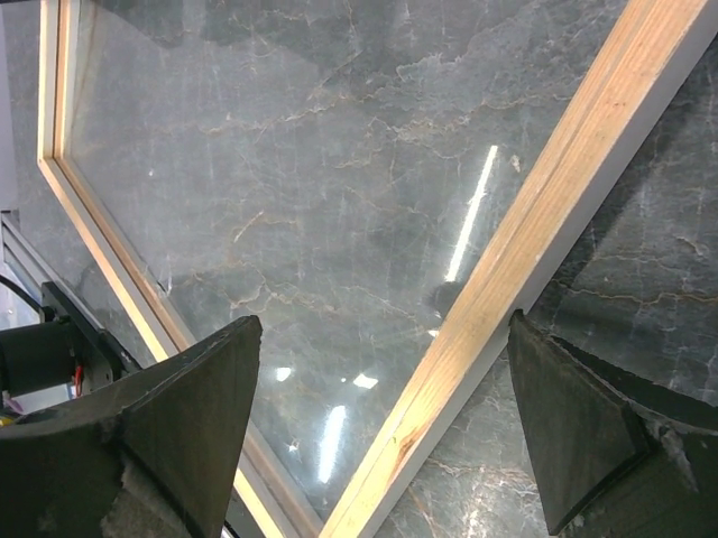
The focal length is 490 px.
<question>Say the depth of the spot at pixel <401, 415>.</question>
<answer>17.4cm</answer>
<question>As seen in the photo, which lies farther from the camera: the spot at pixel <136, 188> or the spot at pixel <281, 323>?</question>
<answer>the spot at pixel <136, 188></answer>
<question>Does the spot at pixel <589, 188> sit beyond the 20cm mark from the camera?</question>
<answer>no</answer>
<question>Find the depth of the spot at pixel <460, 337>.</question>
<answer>15.0cm</answer>
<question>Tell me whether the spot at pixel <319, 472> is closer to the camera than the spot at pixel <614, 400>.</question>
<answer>no</answer>
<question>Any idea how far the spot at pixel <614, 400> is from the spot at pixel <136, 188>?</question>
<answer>35.4cm</answer>
